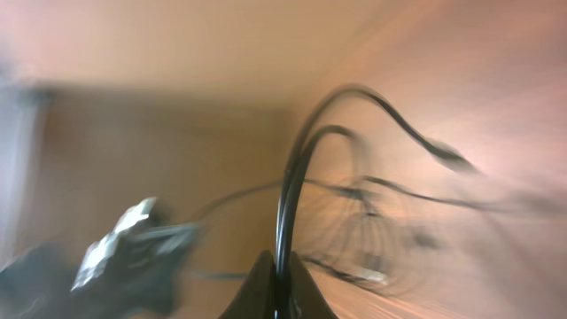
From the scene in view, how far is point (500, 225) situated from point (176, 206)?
77.4 cm

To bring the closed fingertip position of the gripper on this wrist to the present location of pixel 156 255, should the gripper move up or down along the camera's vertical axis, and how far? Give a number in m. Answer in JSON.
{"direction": "down", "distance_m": 0.061}

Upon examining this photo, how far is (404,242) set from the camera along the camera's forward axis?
49.0cm

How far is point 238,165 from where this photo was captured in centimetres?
95.2

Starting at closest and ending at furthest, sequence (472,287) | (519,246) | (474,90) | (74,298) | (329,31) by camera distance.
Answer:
(74,298) < (519,246) < (472,287) < (474,90) < (329,31)

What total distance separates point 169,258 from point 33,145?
70.8 centimetres

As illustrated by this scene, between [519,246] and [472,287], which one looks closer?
[519,246]

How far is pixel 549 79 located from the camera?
320 mm

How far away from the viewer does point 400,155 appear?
0.516 meters

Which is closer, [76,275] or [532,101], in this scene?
[76,275]

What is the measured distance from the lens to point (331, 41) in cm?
65.1

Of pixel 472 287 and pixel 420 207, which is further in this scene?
pixel 420 207

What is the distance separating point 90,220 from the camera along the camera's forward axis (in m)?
0.766

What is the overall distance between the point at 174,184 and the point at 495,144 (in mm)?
784

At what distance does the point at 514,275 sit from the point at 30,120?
3.361 ft

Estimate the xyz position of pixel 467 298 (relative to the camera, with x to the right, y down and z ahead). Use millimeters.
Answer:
(249, 186, 379)

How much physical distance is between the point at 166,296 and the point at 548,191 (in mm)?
421

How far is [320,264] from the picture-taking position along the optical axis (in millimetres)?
737

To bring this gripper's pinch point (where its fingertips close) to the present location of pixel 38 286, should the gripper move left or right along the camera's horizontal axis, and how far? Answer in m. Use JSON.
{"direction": "left", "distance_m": 0.249}

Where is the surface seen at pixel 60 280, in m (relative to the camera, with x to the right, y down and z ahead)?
(-0.230, 0.127, 0.297)

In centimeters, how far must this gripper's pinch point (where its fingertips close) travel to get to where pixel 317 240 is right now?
70.1

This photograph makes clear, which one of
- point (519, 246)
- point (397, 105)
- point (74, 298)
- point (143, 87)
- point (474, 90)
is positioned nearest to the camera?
point (74, 298)

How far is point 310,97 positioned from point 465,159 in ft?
1.818

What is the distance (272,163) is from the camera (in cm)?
99.9

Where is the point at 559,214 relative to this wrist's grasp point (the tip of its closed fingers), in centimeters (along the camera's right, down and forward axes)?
(29.3, 2.4, 20.5)

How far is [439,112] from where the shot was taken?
0.450m

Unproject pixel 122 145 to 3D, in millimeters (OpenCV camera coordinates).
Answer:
(-455, -37, 823)
